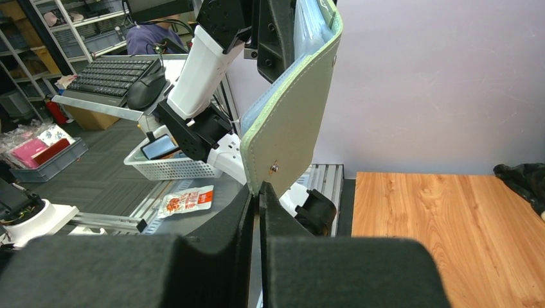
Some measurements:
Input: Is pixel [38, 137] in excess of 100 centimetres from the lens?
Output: yes
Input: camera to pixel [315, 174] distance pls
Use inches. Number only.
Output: 31.4
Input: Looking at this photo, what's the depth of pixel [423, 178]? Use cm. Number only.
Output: 70.1
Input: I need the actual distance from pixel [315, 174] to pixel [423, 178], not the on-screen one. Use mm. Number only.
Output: 279
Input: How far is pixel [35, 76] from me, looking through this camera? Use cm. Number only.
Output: 379.2
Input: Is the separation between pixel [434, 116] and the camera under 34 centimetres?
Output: no
